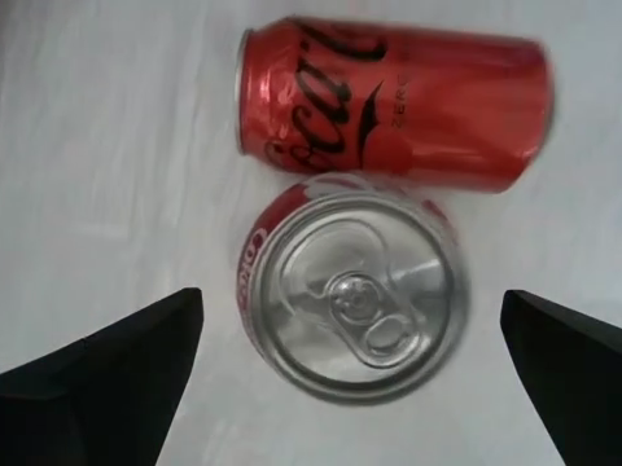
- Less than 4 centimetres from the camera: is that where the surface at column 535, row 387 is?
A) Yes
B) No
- B
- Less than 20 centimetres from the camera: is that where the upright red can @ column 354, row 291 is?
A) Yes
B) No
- A
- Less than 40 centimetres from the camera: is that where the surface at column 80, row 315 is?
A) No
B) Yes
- B
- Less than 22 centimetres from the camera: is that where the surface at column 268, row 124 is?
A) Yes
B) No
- A
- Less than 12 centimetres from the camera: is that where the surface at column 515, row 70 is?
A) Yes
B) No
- B
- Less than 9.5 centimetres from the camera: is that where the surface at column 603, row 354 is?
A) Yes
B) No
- A
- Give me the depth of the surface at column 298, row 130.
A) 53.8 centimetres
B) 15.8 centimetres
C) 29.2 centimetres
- B
